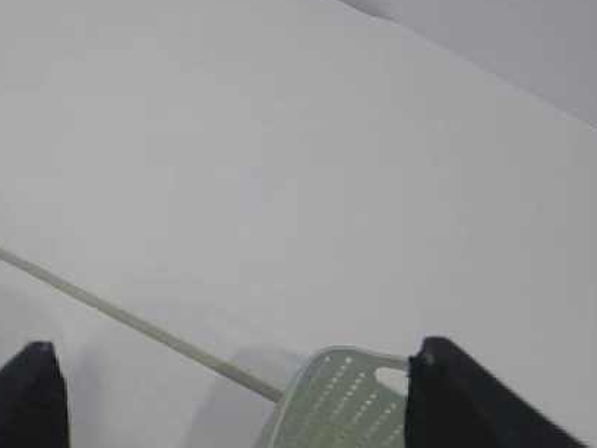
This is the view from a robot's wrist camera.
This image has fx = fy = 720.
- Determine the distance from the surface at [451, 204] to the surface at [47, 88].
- 360 mm.
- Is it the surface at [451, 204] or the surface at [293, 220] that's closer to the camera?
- The surface at [293, 220].
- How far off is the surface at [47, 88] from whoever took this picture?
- 534 mm.
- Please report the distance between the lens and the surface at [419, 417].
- 114 mm.
